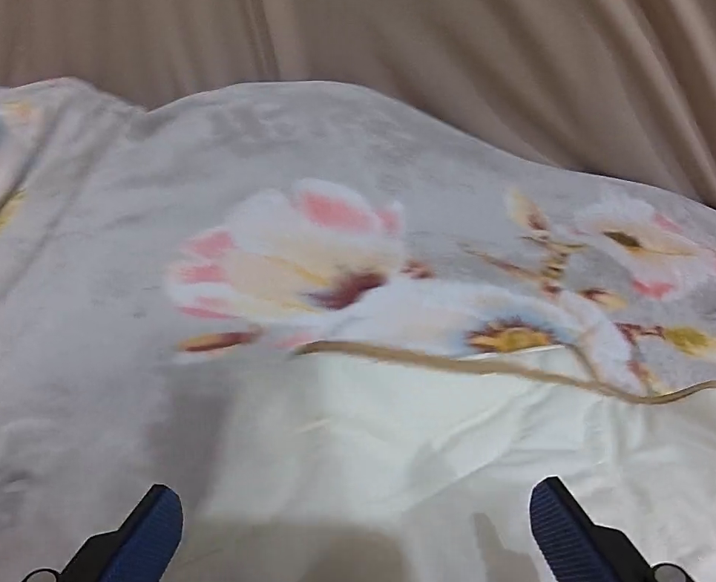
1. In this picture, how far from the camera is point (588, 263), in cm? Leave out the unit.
35.7
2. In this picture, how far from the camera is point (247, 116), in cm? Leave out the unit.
44.9
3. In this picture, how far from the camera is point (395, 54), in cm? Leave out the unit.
45.2
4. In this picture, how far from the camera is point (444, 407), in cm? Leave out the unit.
25.1
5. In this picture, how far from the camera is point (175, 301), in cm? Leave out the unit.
31.3
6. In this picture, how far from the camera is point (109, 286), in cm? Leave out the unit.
32.2
